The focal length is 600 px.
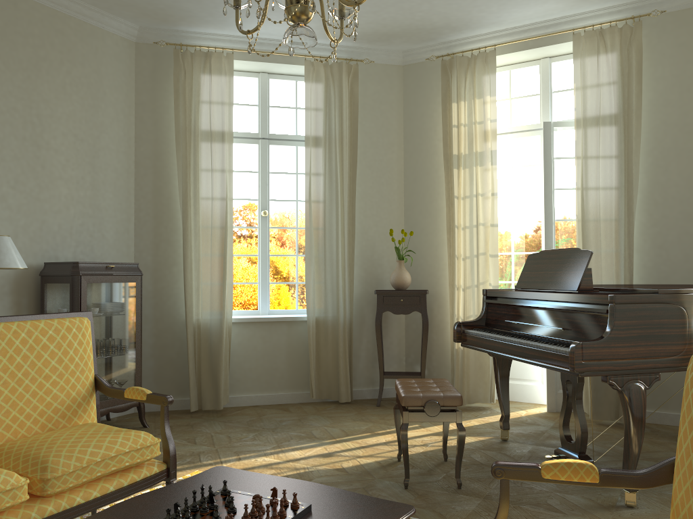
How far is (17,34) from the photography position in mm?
4706

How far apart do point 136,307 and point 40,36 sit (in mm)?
2334

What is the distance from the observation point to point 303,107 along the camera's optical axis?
6.40 m

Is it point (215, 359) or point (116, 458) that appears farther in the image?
point (215, 359)

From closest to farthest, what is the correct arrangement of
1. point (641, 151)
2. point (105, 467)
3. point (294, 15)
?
point (294, 15) → point (105, 467) → point (641, 151)

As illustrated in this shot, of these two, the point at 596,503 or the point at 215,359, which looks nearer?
the point at 596,503

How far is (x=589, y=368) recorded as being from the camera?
3148 mm

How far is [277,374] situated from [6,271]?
2.56 metres

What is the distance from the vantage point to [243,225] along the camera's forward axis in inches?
245

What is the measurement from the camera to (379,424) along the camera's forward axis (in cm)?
510

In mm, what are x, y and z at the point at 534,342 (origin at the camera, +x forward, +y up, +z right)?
(3709, -512, 1161)

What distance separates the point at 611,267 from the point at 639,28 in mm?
2027

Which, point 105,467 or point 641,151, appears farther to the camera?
point 641,151

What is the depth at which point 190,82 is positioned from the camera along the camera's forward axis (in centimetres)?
566

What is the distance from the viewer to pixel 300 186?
20.9ft

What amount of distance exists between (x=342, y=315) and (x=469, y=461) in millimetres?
2195

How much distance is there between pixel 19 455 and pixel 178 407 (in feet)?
11.0

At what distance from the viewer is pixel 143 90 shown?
570 centimetres

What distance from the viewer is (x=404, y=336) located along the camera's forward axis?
6278mm

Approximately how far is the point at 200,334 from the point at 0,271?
178 cm

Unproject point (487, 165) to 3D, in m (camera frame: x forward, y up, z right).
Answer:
(5.73, 0.90, 1.35)

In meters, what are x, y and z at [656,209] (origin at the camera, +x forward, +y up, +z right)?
(5.11, 0.43, 2.64)

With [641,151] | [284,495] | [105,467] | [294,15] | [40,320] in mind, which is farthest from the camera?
[641,151]
